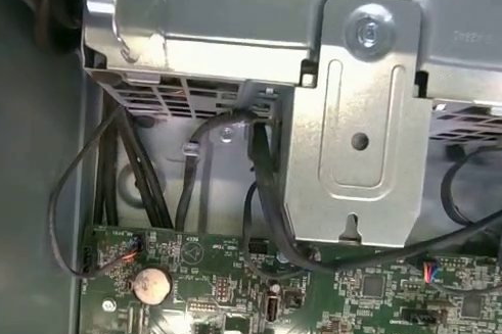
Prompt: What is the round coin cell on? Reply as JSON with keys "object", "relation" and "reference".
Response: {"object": "coin cell", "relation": "on", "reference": "green circuit board"}

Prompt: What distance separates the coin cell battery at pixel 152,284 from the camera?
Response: roughly 0.222 m

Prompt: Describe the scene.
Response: This is the inside of an electronic device, with shiny metal housings along the top and a green circuit board along the bottom. A metal bracket hangs down near the middle. Several black cables run between the housings and the board.

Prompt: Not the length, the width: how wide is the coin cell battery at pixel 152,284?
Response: roughly 0.023 m

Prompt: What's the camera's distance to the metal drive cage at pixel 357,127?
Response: roughly 0.140 m

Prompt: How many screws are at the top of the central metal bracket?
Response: Just one

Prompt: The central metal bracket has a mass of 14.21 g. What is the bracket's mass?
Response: The central metal bracket has a mass of 14.21 g.

